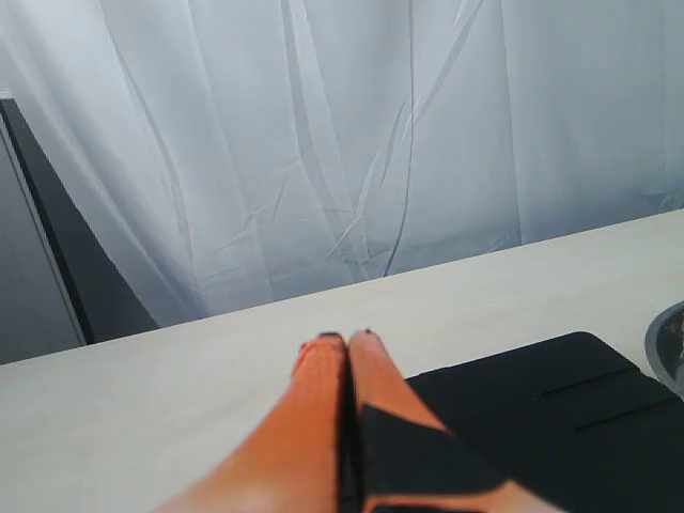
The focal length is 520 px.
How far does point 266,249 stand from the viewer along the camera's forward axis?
78.8 centimetres

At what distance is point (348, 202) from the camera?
0.79 m

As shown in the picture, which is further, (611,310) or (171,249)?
(171,249)

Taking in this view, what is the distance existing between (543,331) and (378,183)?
331 millimetres

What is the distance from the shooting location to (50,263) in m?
1.04

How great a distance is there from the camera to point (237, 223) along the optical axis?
0.77m

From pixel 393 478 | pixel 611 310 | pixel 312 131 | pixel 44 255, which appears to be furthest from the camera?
pixel 44 255

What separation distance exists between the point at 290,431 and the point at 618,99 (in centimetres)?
87.4

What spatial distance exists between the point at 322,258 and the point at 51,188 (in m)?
0.55

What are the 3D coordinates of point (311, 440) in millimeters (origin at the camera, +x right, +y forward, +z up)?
(-4, 74, -29)

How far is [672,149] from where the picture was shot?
84.5cm

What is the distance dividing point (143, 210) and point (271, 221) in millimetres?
179

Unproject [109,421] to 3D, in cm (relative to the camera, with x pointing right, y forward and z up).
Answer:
(-23.1, 53.3, -19.0)

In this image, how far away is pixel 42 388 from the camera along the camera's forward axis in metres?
0.62

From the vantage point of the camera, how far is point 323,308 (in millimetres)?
701

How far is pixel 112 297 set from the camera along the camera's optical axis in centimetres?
106.5

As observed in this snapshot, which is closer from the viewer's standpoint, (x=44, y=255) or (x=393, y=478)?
(x=393, y=478)

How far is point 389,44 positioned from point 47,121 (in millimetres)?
465

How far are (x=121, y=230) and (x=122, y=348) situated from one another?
18.2 centimetres

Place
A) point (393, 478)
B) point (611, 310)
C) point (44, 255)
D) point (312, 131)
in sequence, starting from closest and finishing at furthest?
point (393, 478) → point (611, 310) → point (312, 131) → point (44, 255)

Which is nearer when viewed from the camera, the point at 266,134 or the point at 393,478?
the point at 393,478

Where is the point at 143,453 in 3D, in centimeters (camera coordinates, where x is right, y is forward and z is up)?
(-17.6, 47.6, -19.8)

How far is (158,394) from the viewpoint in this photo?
1.857 ft
